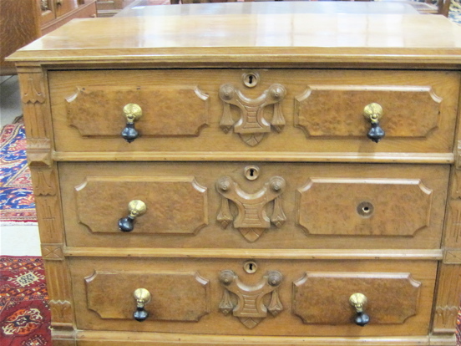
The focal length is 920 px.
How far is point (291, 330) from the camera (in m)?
2.139
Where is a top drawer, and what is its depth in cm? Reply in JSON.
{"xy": [253, 109], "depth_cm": 191.6}
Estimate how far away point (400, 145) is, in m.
1.955
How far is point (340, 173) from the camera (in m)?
1.988
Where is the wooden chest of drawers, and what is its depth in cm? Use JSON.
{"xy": [257, 190], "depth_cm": 200.6}
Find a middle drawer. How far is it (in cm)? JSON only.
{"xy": [253, 206], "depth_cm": 200.2}
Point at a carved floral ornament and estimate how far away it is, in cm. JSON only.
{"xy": [250, 206], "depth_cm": 200.2}
